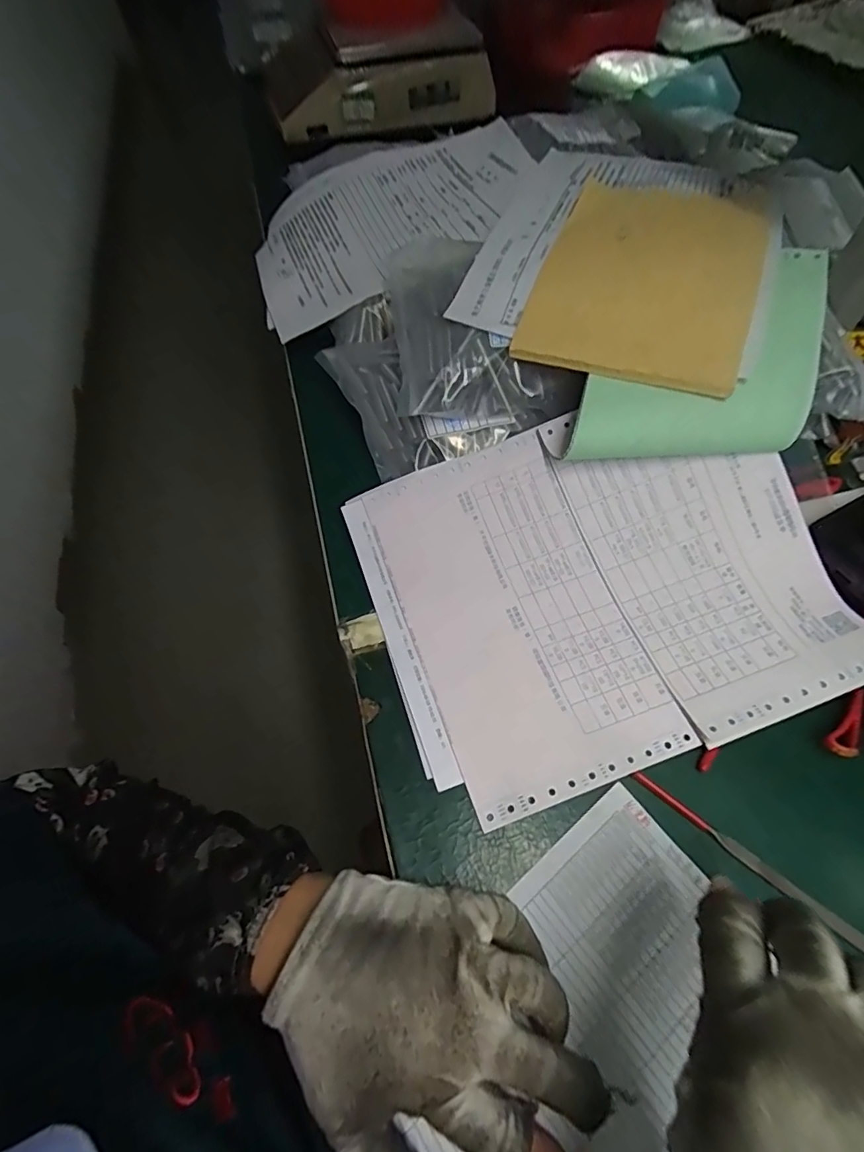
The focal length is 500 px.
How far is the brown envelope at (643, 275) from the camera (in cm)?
36.4
